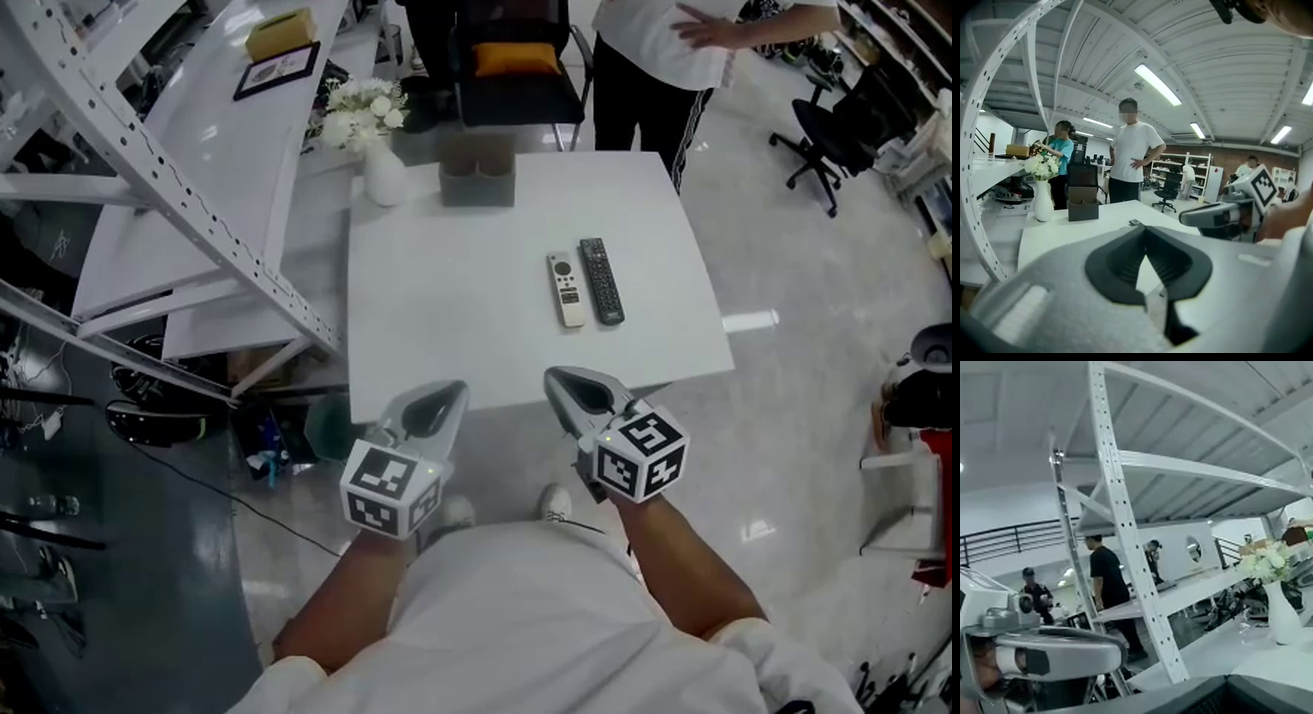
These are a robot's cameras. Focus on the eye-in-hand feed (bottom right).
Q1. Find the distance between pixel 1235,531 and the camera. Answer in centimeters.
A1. 447.2

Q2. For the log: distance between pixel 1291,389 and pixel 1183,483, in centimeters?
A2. 254.2

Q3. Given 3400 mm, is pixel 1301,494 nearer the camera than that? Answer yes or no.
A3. yes

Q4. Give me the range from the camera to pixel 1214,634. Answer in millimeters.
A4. 1141

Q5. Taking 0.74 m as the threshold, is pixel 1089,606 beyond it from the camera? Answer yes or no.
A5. yes

